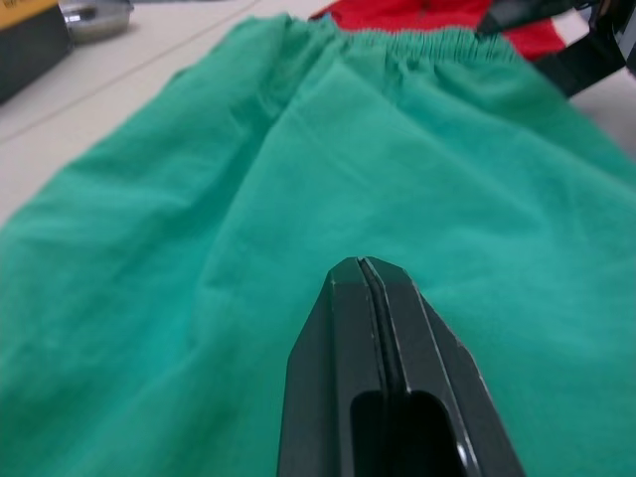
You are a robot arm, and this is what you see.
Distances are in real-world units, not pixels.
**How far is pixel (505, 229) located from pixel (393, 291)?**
Approx. 59 mm.

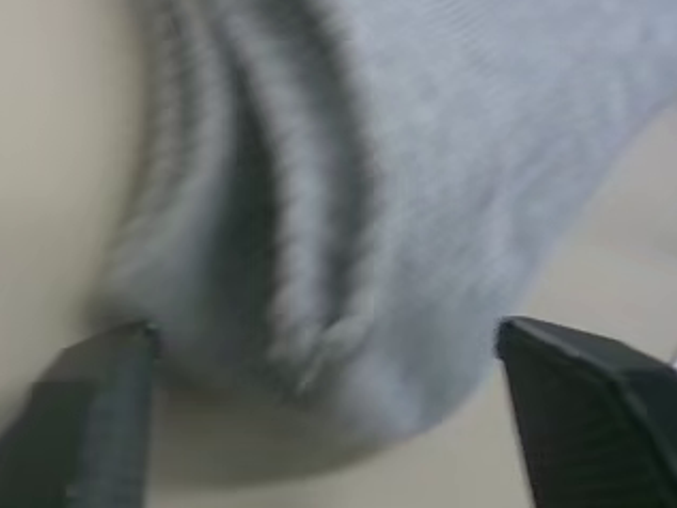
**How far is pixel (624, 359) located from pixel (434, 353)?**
Approx. 45 mm.

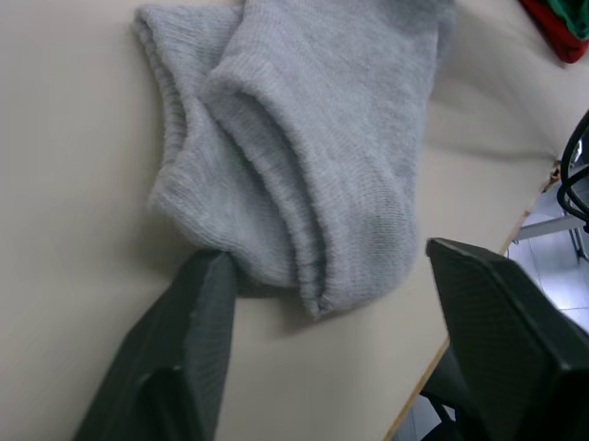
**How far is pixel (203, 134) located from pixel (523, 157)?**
Approx. 183 mm.

